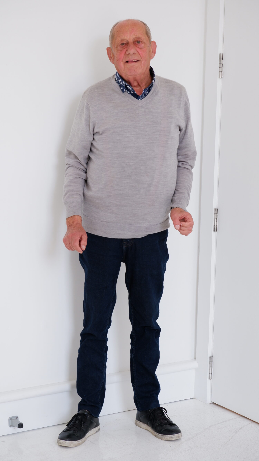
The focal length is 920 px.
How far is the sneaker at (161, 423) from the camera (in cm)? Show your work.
Edges: (137, 411), (181, 437)
Physical size across the view ≈ 22.1 cm
Size in the image = √((181 - 137)² + (437 - 411)²) = 51 px
Distance from the camera = focal length · physical size / size in the image = 920 · 22.1 / 51 = 398.7 cm
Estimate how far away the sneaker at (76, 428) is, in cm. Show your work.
Edges: (59, 445), (93, 416)
Physical size across the view ≈ 18.8 cm
Size in the image = √((93 - 59)² + (445 - 416)²) = 45 px
Distance from the camera = focal length · physical size / size in the image = 920 · 18.8 / 45 = 384.4 cm
